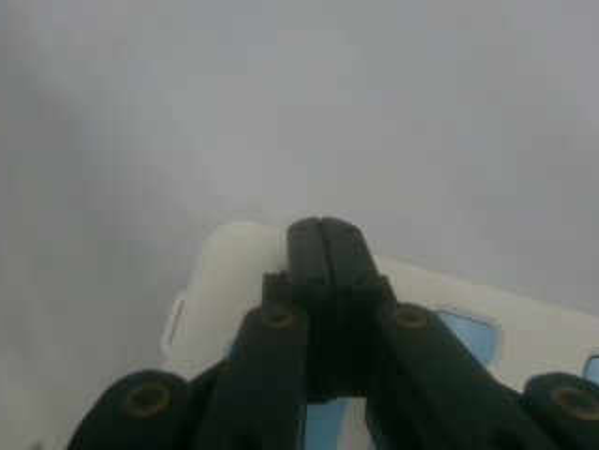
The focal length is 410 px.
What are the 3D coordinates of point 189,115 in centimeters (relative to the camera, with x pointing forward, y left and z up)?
(15.2, 4.1, 4.1)

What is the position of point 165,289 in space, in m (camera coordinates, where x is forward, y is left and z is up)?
(0.141, 0.047, -0.023)

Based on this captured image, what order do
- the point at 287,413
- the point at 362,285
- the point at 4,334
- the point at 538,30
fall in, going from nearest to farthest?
1. the point at 287,413
2. the point at 362,285
3. the point at 4,334
4. the point at 538,30

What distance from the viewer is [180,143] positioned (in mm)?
150

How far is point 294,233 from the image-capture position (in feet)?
0.320

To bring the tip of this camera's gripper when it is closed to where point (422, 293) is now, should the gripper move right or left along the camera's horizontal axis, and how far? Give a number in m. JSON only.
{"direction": "right", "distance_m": 0.029}

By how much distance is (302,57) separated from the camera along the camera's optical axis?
0.157 m

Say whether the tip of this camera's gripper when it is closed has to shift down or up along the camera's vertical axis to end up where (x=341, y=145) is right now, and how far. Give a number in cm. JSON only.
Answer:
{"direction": "up", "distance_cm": 3.6}

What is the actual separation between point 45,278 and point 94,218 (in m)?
0.027

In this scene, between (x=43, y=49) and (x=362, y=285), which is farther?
(x=43, y=49)

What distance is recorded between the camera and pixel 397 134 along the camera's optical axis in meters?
0.152

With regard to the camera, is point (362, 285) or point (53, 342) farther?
point (53, 342)

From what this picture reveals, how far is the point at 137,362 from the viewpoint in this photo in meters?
0.136

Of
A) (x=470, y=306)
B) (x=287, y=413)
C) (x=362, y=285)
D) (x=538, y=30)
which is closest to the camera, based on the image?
(x=287, y=413)

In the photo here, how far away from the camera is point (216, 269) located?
11.3 cm

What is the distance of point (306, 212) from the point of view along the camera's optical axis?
0.146 m

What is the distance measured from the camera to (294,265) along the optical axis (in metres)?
0.084

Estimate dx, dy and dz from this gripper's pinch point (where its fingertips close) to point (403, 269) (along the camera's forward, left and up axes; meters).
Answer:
(0.002, -0.024, -0.006)

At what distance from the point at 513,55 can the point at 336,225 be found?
11.3 centimetres

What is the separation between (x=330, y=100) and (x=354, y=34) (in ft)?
0.096

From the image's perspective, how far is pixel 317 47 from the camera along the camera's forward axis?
6.20 inches

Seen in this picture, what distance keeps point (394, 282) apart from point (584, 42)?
0.427 feet

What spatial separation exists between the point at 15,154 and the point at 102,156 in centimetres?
3.3

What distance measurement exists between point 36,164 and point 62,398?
0.084m

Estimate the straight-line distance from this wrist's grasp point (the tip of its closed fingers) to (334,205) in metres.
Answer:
0.038

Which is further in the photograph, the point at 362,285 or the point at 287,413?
the point at 362,285

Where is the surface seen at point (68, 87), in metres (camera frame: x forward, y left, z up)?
(0.153, 0.089, 0.053)
